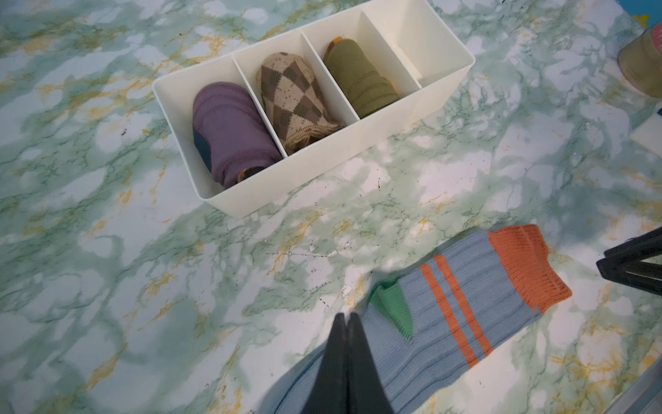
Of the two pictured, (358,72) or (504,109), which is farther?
(504,109)

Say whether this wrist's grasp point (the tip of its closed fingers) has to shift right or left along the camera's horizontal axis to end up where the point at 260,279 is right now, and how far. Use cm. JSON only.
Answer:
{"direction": "left", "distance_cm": 8.1}

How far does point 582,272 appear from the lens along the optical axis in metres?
0.260

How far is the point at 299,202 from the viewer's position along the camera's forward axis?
25.2cm

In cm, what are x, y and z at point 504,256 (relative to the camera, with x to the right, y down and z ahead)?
(17.3, 6.6, 25.0)

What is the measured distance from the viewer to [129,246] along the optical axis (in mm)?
224

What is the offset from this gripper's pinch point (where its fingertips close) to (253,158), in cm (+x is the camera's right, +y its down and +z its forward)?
(-8.0, -7.9, 11.0)

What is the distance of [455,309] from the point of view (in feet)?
0.753

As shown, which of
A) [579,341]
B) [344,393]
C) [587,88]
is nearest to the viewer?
[344,393]

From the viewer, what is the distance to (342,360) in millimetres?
68

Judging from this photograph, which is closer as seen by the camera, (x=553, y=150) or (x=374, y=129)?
(x=374, y=129)

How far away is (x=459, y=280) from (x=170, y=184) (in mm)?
316

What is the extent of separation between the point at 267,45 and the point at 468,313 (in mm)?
317

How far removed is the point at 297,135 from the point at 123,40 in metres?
0.280

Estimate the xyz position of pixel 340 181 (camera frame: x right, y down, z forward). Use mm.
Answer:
(-4, -11, 264)

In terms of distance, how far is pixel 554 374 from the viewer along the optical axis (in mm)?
226

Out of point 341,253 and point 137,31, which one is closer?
point 341,253

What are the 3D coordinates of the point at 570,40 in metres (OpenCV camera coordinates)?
(0.361, -0.226, 0.369)

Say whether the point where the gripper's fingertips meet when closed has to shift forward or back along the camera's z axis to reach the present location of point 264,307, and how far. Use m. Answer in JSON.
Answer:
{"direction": "forward", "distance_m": 0.126}

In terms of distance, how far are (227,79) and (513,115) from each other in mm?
354

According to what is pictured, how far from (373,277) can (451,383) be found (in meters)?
0.108

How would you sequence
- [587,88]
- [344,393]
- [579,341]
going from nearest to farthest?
1. [344,393]
2. [579,341]
3. [587,88]

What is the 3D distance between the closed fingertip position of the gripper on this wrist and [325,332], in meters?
0.146

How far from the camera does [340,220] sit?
25.0cm

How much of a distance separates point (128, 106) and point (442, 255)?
384mm

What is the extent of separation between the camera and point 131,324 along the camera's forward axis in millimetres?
206

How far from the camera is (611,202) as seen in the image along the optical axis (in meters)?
0.287
